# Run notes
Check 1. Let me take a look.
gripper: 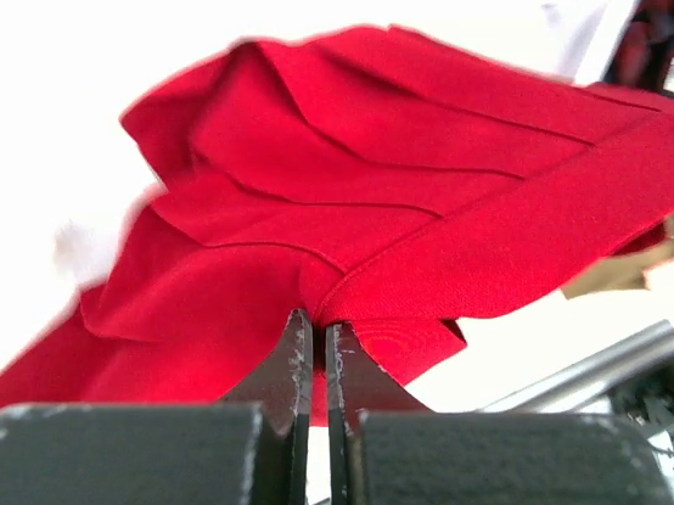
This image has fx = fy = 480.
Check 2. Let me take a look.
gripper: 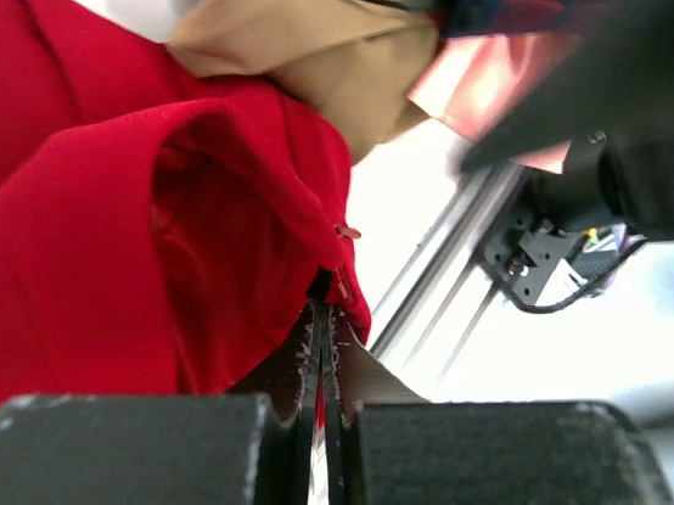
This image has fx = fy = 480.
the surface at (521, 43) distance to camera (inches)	9.7
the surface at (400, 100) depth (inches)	9.3
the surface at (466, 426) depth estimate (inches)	1.3
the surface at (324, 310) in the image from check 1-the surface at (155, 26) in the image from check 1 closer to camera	surface at (324, 310) in the image from check 1
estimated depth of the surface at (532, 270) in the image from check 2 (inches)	15.3
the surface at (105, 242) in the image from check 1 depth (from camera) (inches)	13.2
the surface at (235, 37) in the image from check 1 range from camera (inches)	15.1
